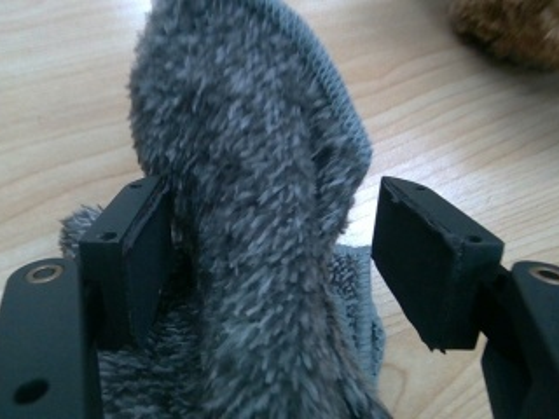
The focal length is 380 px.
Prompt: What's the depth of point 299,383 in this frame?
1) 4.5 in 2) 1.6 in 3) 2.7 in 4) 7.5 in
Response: 3

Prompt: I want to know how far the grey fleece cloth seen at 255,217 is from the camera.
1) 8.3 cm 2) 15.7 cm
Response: 1

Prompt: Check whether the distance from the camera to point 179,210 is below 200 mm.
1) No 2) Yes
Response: 2

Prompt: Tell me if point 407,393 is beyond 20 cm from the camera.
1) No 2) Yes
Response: 1

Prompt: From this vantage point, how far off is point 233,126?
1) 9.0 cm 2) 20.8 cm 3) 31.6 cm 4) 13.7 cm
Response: 1

